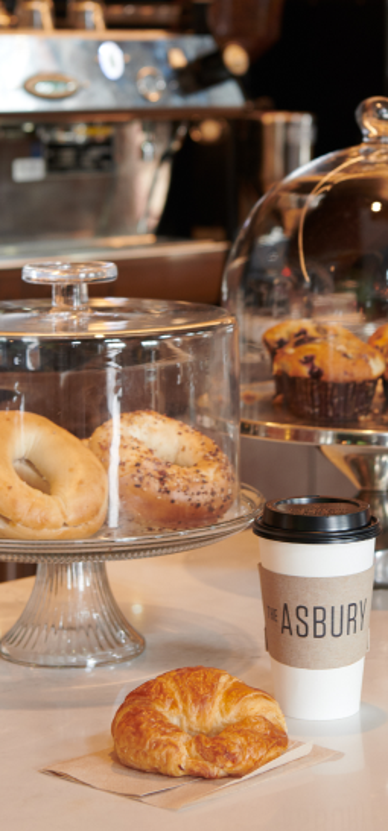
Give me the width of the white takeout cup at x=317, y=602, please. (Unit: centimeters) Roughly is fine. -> Approximately 8 centimeters.
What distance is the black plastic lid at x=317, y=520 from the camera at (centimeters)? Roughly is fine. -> Around 117 centimeters.
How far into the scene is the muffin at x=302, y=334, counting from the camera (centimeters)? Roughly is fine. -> The muffin at x=302, y=334 sits about 166 centimeters away.
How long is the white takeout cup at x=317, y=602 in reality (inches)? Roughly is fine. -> It comes to about 6 inches.
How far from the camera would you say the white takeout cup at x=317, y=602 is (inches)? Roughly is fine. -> About 47 inches.
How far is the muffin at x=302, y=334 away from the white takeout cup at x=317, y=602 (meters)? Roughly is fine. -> Looks like 0.53 meters.
